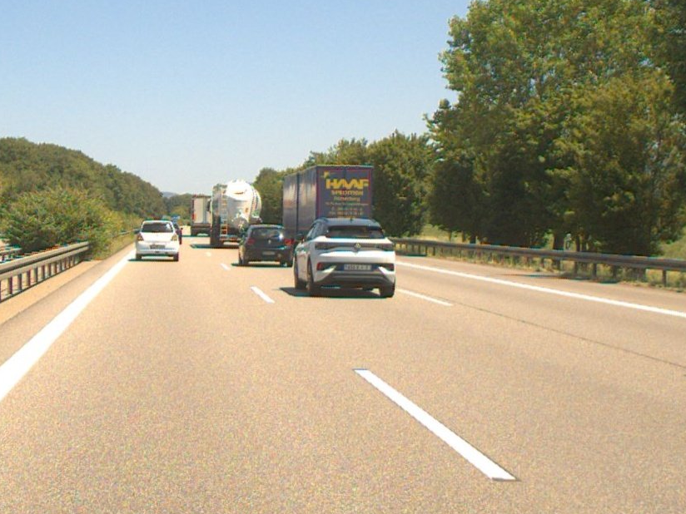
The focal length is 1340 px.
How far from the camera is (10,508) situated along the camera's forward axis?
7002 mm

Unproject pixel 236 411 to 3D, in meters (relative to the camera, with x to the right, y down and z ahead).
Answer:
(-0.87, 1.19, 10.93)

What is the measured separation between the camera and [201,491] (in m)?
7.70

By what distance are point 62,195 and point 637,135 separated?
21831 millimetres

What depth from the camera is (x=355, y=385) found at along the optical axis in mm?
12796

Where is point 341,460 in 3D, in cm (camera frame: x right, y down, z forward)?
(-1, 126, 884)

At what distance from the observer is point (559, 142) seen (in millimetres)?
63770

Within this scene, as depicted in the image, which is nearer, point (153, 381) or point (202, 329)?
point (153, 381)

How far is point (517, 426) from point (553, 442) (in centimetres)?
71

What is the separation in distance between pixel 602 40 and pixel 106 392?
5831cm

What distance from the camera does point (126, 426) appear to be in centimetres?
991

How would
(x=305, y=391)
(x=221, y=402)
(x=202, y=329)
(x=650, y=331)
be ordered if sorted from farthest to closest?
1. (x=650, y=331)
2. (x=202, y=329)
3. (x=305, y=391)
4. (x=221, y=402)

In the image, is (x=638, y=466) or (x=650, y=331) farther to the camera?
(x=650, y=331)

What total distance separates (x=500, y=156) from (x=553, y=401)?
58.5 m

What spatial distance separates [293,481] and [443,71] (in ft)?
206

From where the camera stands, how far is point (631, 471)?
875 centimetres

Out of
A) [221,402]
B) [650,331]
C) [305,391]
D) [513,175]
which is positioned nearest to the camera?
[221,402]

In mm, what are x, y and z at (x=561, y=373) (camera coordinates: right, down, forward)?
(2250, 1147, 14345)

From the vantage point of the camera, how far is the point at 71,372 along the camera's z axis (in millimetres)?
13418

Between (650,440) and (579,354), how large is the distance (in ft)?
21.6

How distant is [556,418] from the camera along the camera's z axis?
11.1 metres

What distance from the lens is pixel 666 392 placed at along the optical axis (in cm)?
1293

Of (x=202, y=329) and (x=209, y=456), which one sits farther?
(x=202, y=329)
